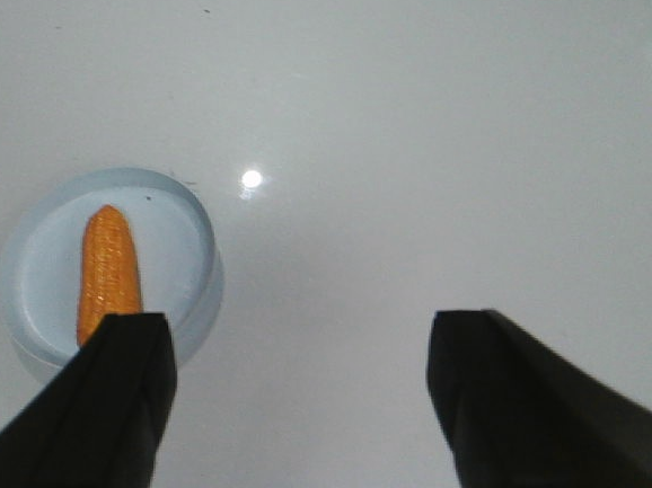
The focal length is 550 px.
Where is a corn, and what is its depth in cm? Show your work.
Position in the image: (108, 272)
Endpoints: (82, 275), (139, 278)
Size in pixels = sqrt((139 - 82)^2 + (278 - 275)^2) = 57 px
True size ≈ 4.4 cm
Distance from the camera = focal length * true size / size in pixels = 550 * 4.4 / 57 = 42.5 cm
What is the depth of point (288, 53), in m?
0.588
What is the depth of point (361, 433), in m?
0.423
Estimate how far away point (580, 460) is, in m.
0.070
